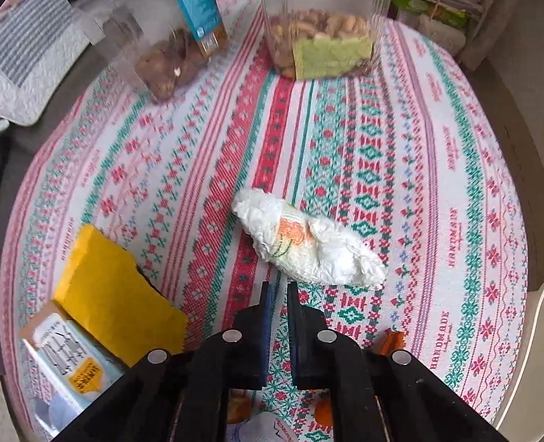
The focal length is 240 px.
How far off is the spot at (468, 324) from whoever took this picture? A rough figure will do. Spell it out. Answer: One hundred fourteen millimetres
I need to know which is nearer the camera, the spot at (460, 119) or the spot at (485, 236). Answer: The spot at (485, 236)
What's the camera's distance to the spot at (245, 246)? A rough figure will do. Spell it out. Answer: One hundred forty-six millimetres
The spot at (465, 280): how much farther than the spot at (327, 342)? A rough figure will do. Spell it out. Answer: Fifty millimetres
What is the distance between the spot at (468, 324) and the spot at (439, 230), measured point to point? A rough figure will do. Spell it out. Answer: Seventy-three millimetres
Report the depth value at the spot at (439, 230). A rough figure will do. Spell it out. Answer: One hundred thirty-two millimetres
